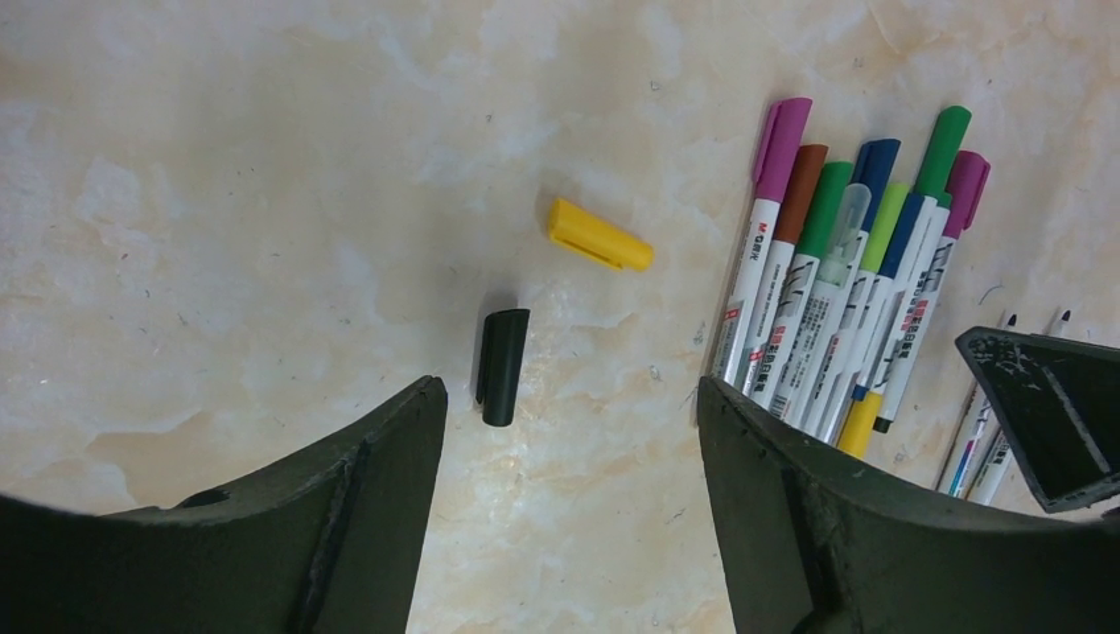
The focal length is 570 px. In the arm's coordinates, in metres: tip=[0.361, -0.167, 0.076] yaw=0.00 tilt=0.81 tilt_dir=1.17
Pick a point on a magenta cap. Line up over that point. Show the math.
Magenta cap: pixel (787, 118)
Going straight down, the gripper lands at: (513, 354)
Gap right in the image ~ 0.110 m
Gap up in the image ~ 0.086 m
Image right, in the arm's axes = (cos(yaw), sin(yaw)) = (cos(0.00), sin(0.00)) = (1.000, 0.000)
Image up, in the arm's axes = (-sin(yaw), cos(yaw)) = (0.000, 1.000)
Move = gap right * image right + gap up * image up = 0.110 * (1.000, 0.000) + 0.086 * (0.000, 1.000) = (0.110, 0.086) m
New position = tip + move = (0.361, -0.167) + (0.110, 0.086) = (0.471, -0.081) m
Length of the move = sqrt(0.110**2 + 0.086**2) = 0.140 m
Already lined up (within 0.02 m)? 0.140 >= 0.02, so no
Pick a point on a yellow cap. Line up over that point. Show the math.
Yellow cap: pixel (585, 234)
Going straight down, the gripper lands at: (513, 354)
Gap right in the image ~ 0.025 m
Gap up in the image ~ 0.041 m
Image right, in the arm's axes = (cos(yaw), sin(yaw)) = (cos(0.00), sin(0.00)) = (1.000, 0.000)
Image up, in the arm's axes = (-sin(yaw), cos(yaw)) = (0.000, 1.000)
Move = gap right * image right + gap up * image up = 0.025 * (1.000, 0.000) + 0.041 * (0.000, 1.000) = (0.025, 0.041) m
New position = tip + move = (0.361, -0.167) + (0.025, 0.041) = (0.386, -0.126) m
Length of the move = sqrt(0.025**2 + 0.041**2) = 0.048 m
Already lined up (within 0.02 m)? 0.048 >= 0.02, so no
